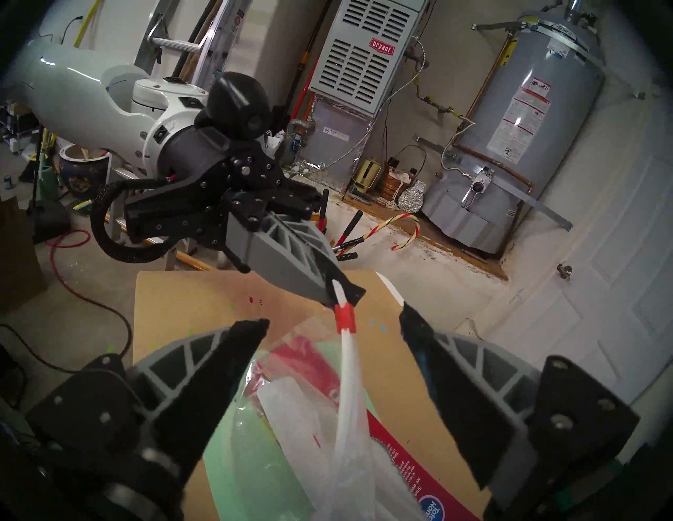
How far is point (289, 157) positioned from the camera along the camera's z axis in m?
1.552

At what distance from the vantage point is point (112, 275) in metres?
1.159

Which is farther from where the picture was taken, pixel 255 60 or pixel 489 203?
pixel 489 203

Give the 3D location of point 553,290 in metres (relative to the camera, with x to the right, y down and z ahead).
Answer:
(1.163, 0.172, 1.188)

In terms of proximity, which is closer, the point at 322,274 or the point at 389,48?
the point at 322,274

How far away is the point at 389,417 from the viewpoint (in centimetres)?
33.9

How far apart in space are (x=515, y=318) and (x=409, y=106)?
1560 millimetres

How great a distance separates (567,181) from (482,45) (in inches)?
42.14

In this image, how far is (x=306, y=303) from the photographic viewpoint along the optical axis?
44.9 cm

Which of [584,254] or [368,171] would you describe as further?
[368,171]

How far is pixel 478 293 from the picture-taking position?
5.194 feet

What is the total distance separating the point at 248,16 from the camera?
0.956 m

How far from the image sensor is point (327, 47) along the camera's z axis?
1093 mm

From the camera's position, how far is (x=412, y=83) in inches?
63.78

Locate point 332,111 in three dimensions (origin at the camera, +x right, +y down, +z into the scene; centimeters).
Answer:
(-0.4, -82.9, 138.1)

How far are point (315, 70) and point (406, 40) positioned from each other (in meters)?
0.452

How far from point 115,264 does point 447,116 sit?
229.5 cm
